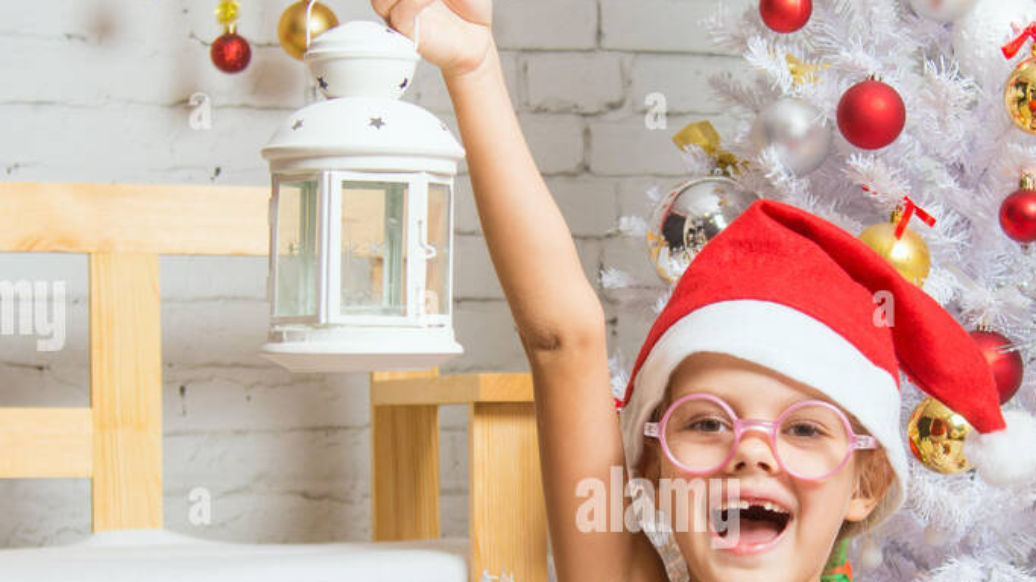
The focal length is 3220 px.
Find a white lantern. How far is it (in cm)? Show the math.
Location: (362, 211)
Edge pixels: (362, 22), (362, 368)
Apparent size = 368 - 22 = 346 px
Actual size ≈ 25.9 cm
Distance = focal length * actual size / apparent size = 3220 * 25.9 / 346 = 241.0 cm
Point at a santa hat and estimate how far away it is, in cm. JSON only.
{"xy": [828, 339], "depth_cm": 229.8}
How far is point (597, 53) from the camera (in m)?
3.475
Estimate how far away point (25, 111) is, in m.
3.353
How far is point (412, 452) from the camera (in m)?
3.277
